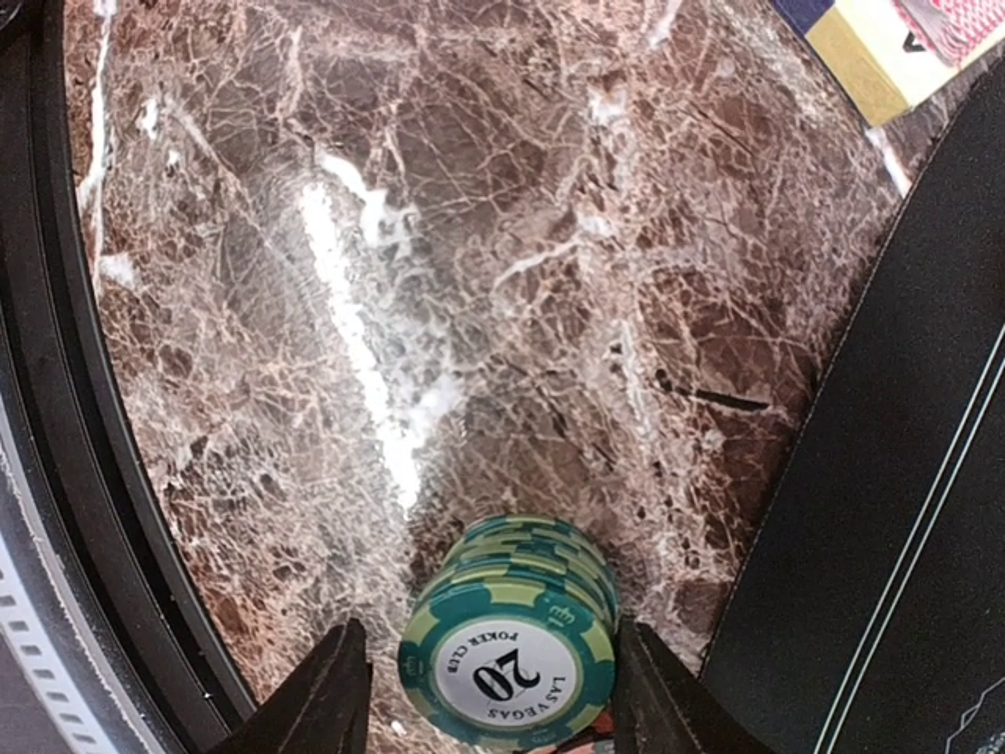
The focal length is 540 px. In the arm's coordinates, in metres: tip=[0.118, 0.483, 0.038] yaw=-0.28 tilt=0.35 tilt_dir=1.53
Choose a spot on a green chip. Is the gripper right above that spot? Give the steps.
Green chip: at (504, 655)
Spot straight below the gripper: (490, 650)
Offset right in the picture ≈ 0.003 m
Offset up in the picture ≈ 0.004 m
Picture right, in the arm's axes = (cos(yaw), sin(yaw)) = (cos(-0.28), sin(-0.28)) = (0.961, -0.276)
Picture up, in the arm's axes = (-sin(yaw), cos(yaw)) = (0.276, 0.961)
Move = offset right · picture right + offset up · picture up = 0.003 · (0.961, -0.276) + 0.004 · (0.276, 0.961) = (0.004, 0.003) m
Target = tip + move = (0.118, 0.483) + (0.004, 0.003) = (0.122, 0.486) m
Distance to move = √(0.004² + 0.003²) = 0.005 m
Lined up (within 0.02 m)? 0.005 < 0.02, so yes
